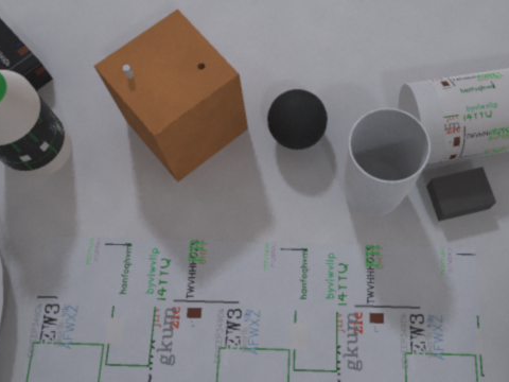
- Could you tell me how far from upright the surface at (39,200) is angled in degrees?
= 90
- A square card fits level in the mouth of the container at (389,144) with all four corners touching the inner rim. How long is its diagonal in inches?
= 1.8
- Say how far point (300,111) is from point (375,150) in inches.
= 2.4
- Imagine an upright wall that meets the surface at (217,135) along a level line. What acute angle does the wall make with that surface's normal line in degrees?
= 90
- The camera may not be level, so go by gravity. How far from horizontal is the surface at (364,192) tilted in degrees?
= 88
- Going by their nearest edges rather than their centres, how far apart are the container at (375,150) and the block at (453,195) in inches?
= 0.6
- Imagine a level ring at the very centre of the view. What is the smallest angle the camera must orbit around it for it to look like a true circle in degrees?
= 20
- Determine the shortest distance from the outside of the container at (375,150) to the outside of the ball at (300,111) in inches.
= 1.0
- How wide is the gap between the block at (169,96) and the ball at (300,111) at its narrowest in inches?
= 0.6
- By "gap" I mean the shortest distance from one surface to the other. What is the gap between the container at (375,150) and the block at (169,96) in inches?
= 3.1
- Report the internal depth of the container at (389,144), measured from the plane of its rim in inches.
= 2.9
